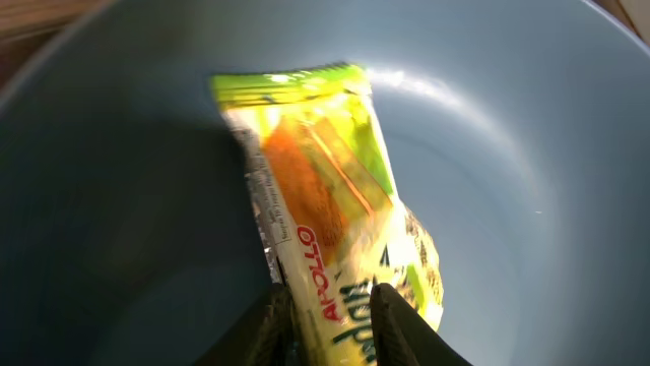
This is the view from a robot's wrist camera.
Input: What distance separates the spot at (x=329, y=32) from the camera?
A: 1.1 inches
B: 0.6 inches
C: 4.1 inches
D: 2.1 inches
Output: C
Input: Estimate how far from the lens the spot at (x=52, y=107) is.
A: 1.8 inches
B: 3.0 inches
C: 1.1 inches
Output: B
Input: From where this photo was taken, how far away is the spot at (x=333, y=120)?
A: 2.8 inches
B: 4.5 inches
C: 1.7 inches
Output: B
